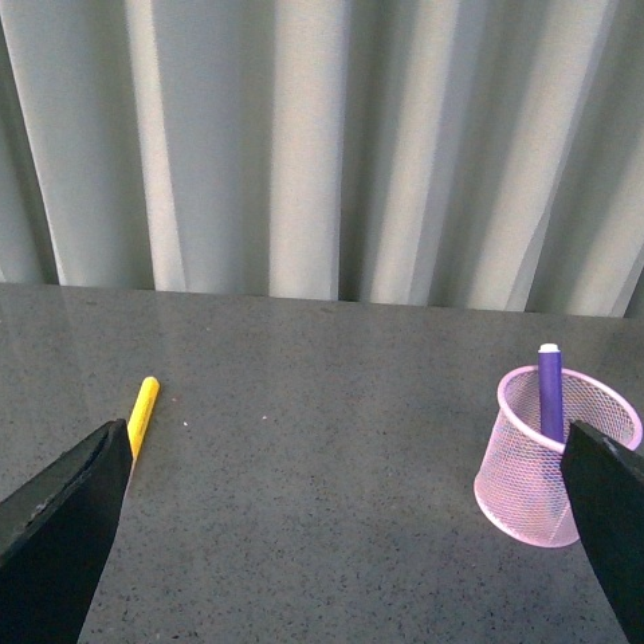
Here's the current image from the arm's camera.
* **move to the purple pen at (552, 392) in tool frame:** 17.0 cm to the right, 15.1 cm down, 21.8 cm forward
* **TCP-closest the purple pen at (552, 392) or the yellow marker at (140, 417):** purple pen
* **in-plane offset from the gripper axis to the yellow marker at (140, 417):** 13.6 cm to the left, 22.0 cm down
